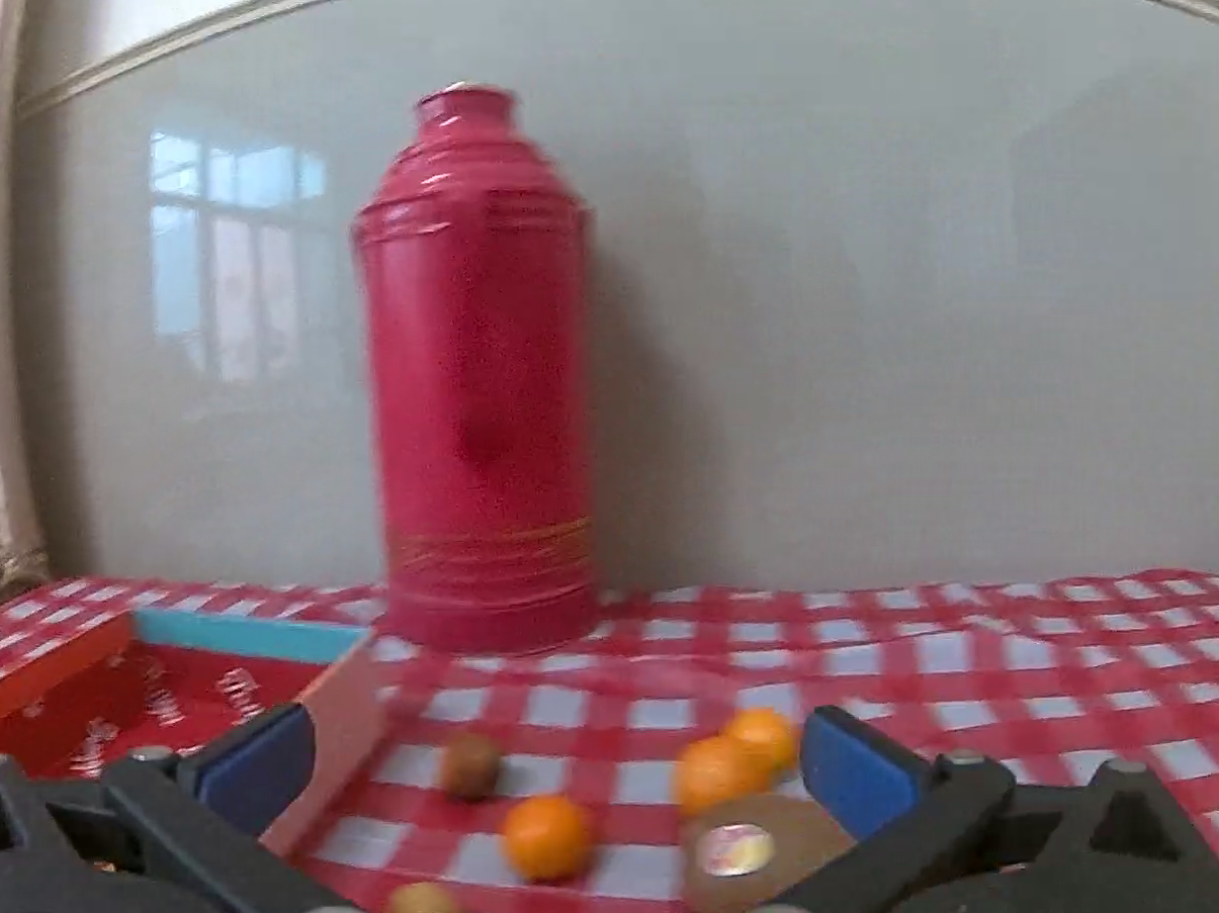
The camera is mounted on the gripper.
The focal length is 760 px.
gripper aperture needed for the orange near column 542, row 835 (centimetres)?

3.2 cm

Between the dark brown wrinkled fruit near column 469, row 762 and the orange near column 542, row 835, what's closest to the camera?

the orange

